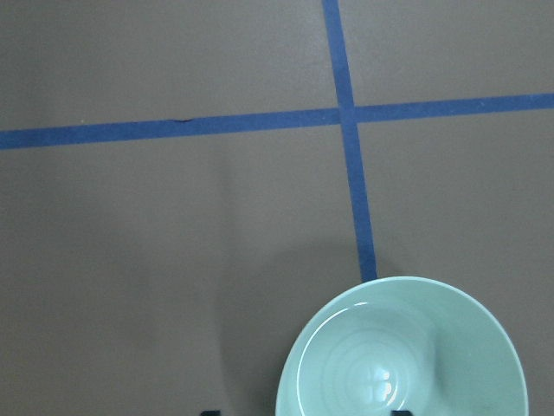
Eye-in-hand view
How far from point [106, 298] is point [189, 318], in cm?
Roughly 4.4 cm.
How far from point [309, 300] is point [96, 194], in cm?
Roughly 12.9 cm.
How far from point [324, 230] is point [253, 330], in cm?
Roughly 6.8 cm.
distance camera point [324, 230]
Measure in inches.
9.0 in, roughly.
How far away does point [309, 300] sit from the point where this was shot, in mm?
225 mm.
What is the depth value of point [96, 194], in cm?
Roughly 21.5 cm.
